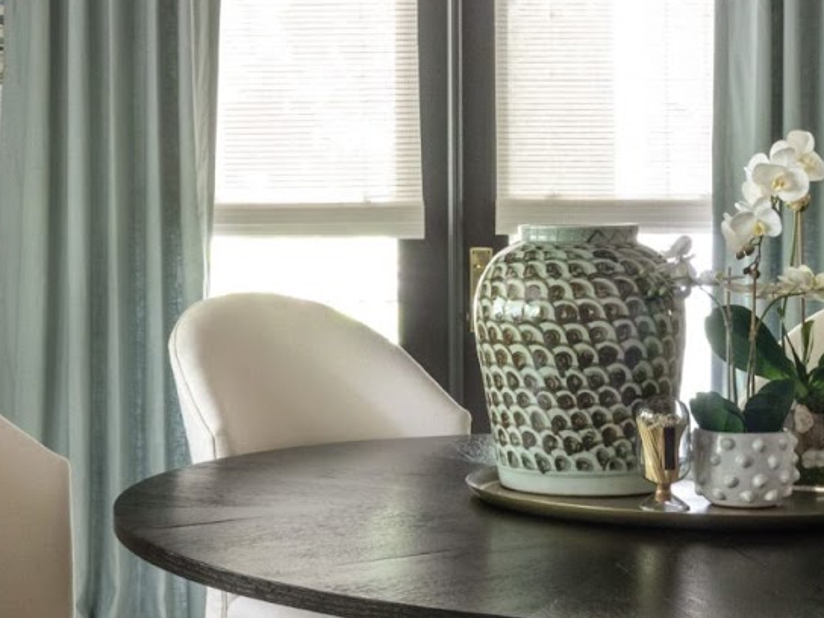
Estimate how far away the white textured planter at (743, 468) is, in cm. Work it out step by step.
Opposite edges: (691, 468), (797, 468)
True size ≈ 13.8 cm
Size in pixels = 797 − 691 = 106 px
Focal length ≈ 1890 px
Depth = focal length × true size ÷ size in pixels = 1890 × 13.8 ÷ 106 = 246.1 cm
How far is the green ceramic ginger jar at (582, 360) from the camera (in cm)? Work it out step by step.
Opposite edges: (582, 227), (582, 496)
True size ≈ 35.4 cm
Size in pixels = 496 − 227 = 269 px
Depth = focal length × true size ÷ size in pixels = 1890 × 35.4 ÷ 269 = 248.7 cm
